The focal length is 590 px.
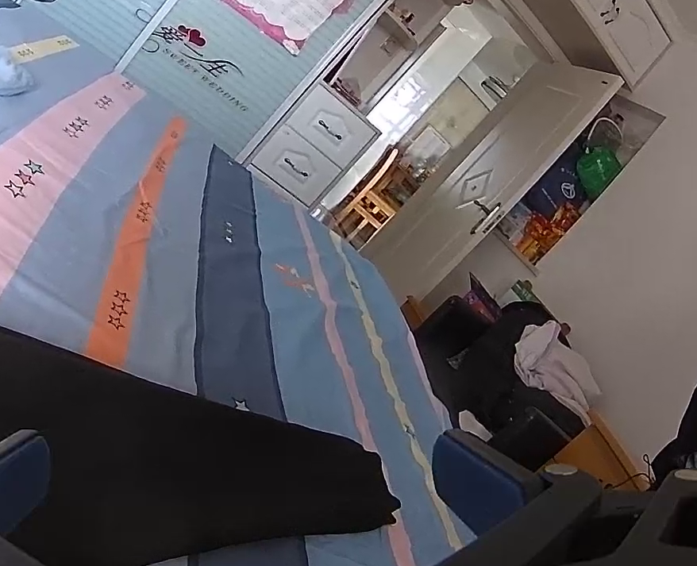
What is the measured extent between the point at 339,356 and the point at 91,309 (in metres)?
0.577

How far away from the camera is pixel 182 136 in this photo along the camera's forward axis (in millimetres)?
1519

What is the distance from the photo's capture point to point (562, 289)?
2658 mm

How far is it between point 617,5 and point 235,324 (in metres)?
2.833

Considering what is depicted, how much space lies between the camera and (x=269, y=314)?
3.380 feet

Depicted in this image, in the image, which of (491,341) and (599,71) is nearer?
(491,341)

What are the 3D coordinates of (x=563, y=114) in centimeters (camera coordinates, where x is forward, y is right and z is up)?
(295.1, 117.4, 88.4)

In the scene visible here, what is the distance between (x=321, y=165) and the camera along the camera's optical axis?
2743 mm

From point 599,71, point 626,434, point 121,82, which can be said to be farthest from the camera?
point 599,71

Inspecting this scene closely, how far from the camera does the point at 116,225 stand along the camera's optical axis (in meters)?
0.851

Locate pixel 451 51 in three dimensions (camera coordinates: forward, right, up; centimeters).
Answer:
(407.0, 79.5, 166.4)

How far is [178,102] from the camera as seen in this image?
243.3 cm

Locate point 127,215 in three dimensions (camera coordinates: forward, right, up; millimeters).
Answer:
(909, -354, 111)

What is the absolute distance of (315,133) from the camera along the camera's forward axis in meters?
2.661

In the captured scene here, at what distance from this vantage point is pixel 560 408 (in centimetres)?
187.8

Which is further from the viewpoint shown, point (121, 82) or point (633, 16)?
point (633, 16)

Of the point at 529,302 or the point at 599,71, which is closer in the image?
the point at 529,302

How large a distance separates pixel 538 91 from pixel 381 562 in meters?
3.201

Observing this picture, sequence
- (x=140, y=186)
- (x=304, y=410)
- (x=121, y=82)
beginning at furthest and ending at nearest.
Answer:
(x=121, y=82) > (x=140, y=186) > (x=304, y=410)

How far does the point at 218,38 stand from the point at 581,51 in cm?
206.3

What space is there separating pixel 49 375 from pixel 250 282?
0.632m

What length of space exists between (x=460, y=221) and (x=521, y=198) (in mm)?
362

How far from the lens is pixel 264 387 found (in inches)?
32.52
